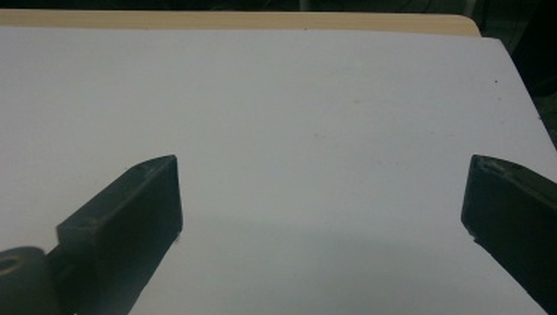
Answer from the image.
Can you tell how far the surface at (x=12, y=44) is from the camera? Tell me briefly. 41.9cm.
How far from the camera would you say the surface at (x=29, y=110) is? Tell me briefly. Around 31.4cm.
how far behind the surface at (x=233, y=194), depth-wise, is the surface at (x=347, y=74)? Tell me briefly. Around 7.7cm, I think.
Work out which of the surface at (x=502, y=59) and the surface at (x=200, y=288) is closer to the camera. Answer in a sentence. The surface at (x=200, y=288) sits closer.
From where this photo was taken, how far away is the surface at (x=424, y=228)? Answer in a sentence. The depth is 18.9cm.
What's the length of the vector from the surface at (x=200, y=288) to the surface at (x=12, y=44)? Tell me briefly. roughly 43.4cm
